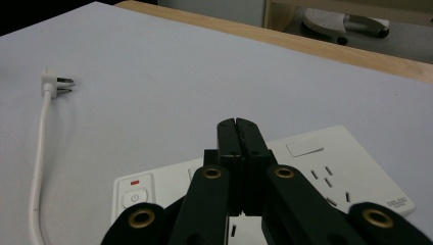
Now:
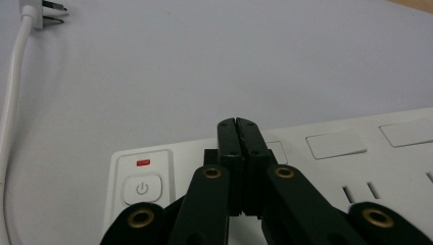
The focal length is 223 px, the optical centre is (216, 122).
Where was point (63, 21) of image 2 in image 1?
[71, 90]
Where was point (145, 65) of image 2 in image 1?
[134, 118]
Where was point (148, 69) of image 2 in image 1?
[136, 120]
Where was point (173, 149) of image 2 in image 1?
[153, 172]
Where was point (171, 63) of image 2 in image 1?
[153, 115]
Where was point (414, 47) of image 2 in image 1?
[324, 87]
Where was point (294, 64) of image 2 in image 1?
[241, 107]
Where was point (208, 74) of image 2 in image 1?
[180, 119]
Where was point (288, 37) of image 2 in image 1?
[237, 87]
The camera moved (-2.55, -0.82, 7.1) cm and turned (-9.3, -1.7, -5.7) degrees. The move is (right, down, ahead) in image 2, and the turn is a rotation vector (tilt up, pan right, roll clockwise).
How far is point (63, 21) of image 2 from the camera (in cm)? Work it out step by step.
Match in image 1: (71, 90)
Lens distortion: small
Corrected for the turn = (71, 90) rotated by (9.3, 1.7, 5.7) degrees = (80, 38)
Disparity in x = 80 − 63 = 17 px
Pixels from centre = 80 − 216 = -136 px
Depth = (focal length × move right − pixels from centre × move ahead) / disparity = (223 × (-2.55) − (-136) × 7.1) / 17 = (-568.65 − (-965.6)) / 17 = 396.95 / 17 = 23.3 cm
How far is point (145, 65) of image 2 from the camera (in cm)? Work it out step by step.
Match in image 1: (134, 118)
Lens distortion: small
Corrected for the turn = (134, 118) rotated by (9.3, 1.7, 5.7) degrees = (143, 74)
Disparity in y = 74 − 65 = 9 px, too small to triangulate
Depth by eye ≈ 19.2 cm
